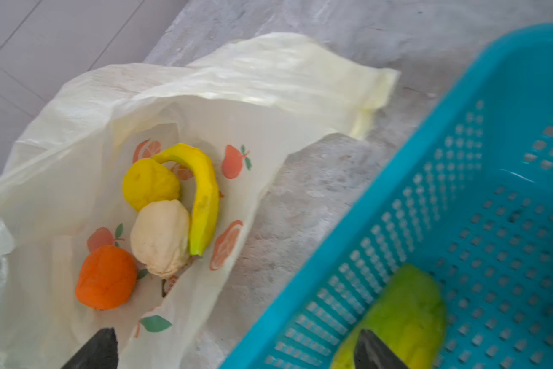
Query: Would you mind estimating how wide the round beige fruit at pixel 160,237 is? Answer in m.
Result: 0.06 m
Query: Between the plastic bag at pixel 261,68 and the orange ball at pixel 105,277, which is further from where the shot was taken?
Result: the orange ball
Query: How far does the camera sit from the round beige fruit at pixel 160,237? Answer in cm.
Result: 30 cm
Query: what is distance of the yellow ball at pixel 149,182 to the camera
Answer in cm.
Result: 35 cm
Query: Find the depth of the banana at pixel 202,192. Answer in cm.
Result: 33 cm
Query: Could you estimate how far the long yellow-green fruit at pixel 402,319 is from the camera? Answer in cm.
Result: 19 cm
